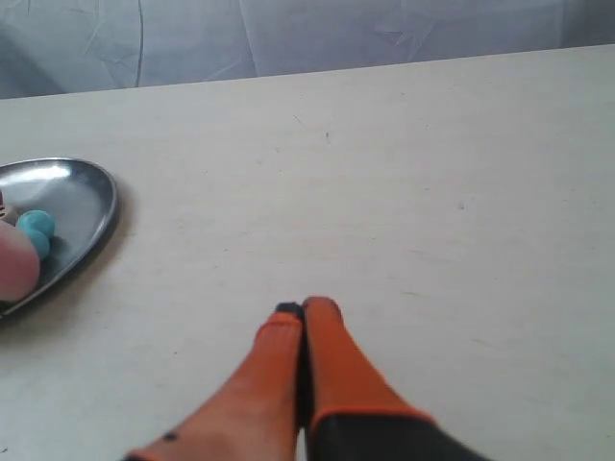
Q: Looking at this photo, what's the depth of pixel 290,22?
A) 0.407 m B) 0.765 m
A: B
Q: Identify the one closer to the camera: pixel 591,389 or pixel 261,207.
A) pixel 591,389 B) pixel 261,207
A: A
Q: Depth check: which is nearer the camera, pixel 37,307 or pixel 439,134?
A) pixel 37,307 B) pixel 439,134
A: A
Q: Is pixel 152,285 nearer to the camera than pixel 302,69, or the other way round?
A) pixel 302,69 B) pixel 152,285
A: B
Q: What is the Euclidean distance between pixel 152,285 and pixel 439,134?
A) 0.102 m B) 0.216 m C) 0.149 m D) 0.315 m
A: D
